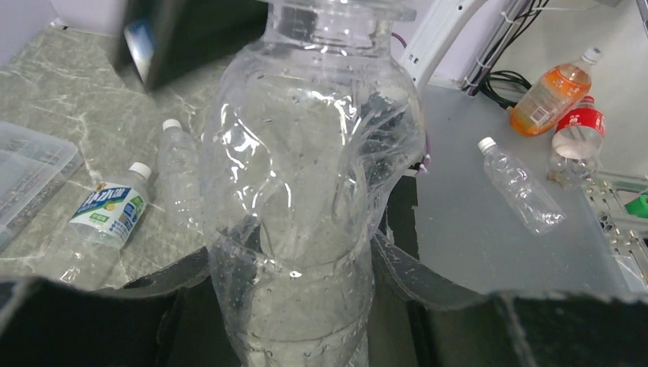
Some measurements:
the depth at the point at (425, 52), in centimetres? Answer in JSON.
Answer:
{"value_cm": 50.9}
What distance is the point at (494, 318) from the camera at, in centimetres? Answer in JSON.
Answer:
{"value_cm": 4.0}
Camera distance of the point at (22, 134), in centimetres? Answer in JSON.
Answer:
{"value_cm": 51.6}
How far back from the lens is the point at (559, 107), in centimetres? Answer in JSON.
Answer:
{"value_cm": 68.1}
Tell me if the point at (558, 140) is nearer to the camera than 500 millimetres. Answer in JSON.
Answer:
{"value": false}
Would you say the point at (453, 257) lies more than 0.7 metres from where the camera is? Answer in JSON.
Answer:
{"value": false}
